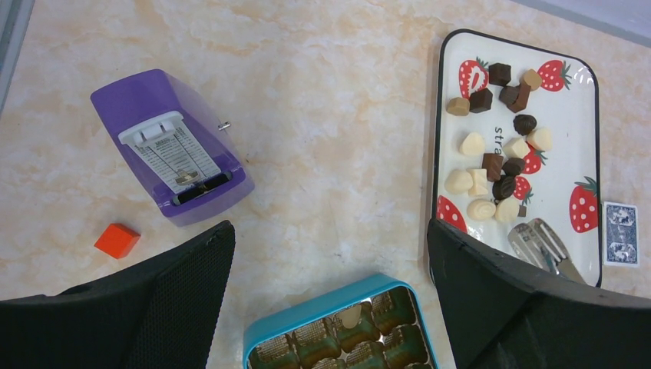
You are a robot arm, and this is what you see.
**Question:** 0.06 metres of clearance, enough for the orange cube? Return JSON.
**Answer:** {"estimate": true}

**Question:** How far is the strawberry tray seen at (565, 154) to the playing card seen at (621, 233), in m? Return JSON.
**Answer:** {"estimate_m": 0.135}

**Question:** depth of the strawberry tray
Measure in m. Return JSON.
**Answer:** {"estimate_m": 0.478}

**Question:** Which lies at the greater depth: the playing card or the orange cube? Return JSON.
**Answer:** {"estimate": "playing card"}

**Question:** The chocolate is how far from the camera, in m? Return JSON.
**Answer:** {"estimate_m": 0.430}

